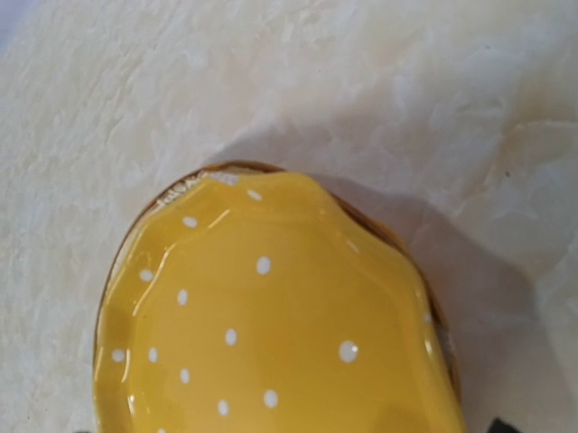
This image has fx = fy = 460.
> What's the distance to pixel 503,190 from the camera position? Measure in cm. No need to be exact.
Roughly 17 cm.
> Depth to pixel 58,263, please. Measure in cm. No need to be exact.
Close to 35 cm.
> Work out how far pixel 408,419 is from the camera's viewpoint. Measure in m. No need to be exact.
About 0.13 m from the camera.
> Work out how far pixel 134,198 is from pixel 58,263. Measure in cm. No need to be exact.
~11 cm
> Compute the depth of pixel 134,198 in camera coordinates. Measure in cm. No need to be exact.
Somewhere near 30 cm.
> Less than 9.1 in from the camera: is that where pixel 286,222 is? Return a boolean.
true
